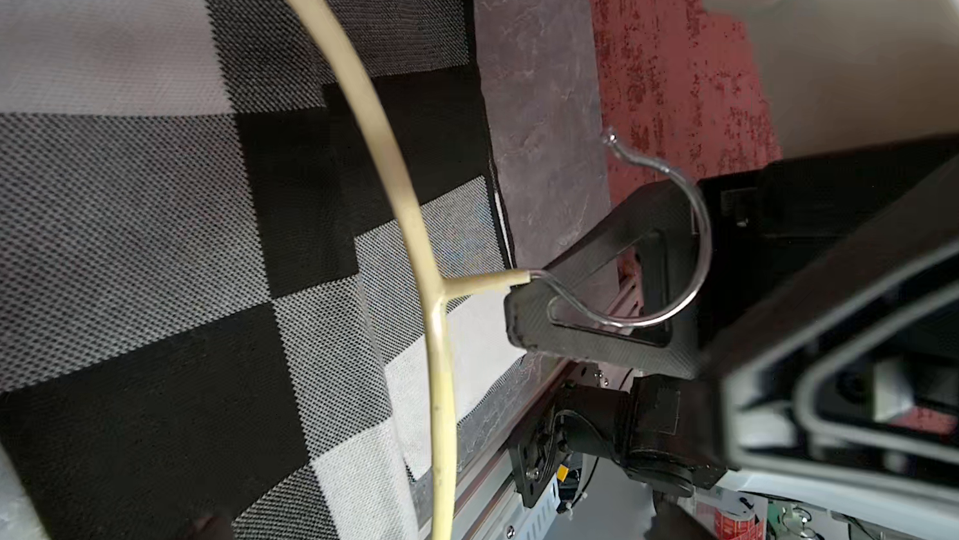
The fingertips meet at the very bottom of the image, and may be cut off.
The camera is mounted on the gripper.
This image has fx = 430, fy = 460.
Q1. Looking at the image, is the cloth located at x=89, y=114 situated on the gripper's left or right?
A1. Left.

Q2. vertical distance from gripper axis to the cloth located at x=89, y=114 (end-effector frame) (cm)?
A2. Approximately 6.8 cm up.

